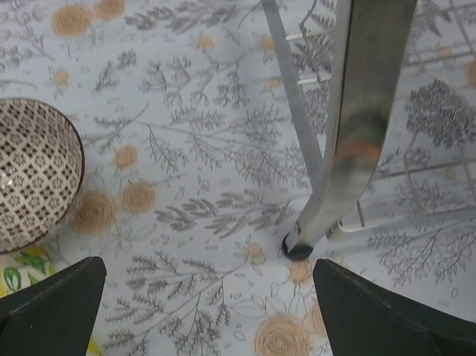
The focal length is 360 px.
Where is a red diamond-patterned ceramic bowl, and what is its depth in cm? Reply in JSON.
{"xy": [5, 166], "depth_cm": 29.4}
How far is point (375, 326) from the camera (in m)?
0.095
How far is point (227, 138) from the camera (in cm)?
30.8
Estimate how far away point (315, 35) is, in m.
0.329
